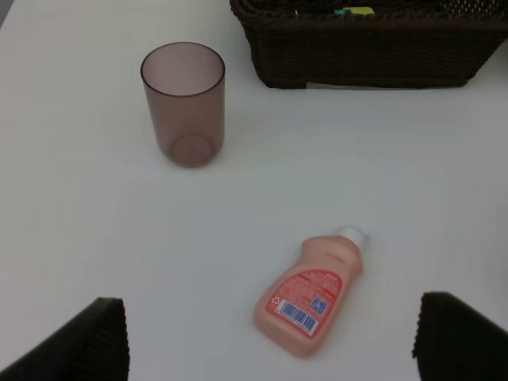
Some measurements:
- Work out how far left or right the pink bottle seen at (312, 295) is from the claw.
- Right: 3.9 centimeters.
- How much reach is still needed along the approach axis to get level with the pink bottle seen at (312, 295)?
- 20.0 centimeters.
